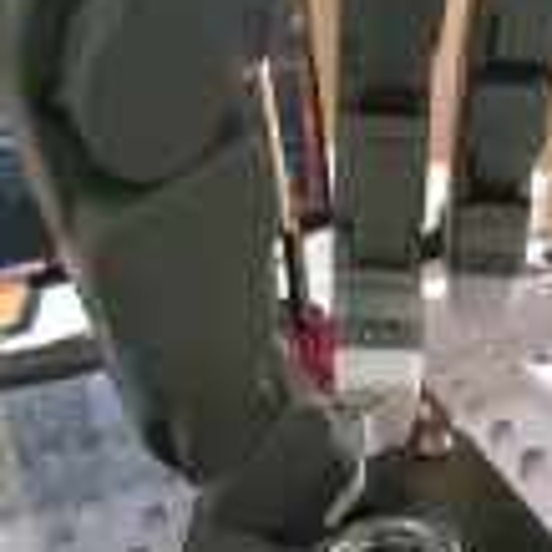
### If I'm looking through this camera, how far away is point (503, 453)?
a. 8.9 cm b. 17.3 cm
b.

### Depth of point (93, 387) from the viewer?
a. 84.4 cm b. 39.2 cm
b.

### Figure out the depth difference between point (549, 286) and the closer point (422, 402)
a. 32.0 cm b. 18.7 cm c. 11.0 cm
b.

